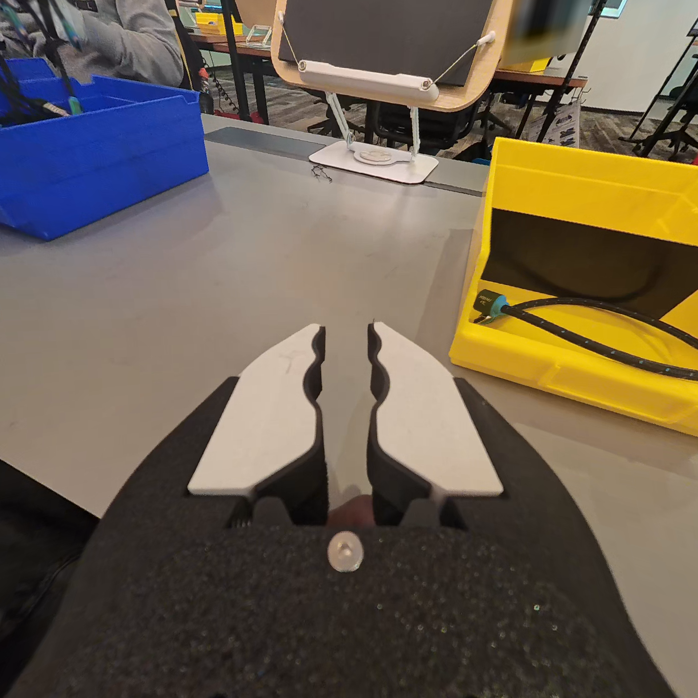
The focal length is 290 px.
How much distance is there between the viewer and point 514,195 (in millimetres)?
368

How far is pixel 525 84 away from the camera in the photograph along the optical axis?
182.6 centimetres

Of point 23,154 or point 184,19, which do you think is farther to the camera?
point 184,19

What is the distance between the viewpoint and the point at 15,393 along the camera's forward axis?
0.205m

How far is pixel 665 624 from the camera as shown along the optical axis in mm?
141

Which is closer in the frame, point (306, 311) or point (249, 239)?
point (306, 311)

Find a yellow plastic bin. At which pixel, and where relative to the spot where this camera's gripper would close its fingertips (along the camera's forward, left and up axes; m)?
(589,211), offset (0.209, -0.290, 0.155)

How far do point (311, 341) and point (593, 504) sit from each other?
19.9 centimetres

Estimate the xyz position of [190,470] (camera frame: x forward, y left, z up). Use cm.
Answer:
(6.6, 3.6, -2.7)

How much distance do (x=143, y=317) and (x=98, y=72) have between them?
4.089 feet

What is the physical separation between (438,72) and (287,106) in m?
4.646

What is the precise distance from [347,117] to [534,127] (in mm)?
2245

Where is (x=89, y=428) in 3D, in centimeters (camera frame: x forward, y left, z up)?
(19.1, 16.9, -5.2)

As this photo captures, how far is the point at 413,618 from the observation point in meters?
0.042

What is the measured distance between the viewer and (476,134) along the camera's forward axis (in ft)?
11.028

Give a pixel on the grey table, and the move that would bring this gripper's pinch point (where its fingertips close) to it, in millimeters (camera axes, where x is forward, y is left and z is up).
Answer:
[226,302], offset (137, 117, 35)

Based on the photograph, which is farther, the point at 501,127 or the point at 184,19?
the point at 501,127

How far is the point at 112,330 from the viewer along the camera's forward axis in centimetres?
24.9

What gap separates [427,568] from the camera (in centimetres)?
4.7
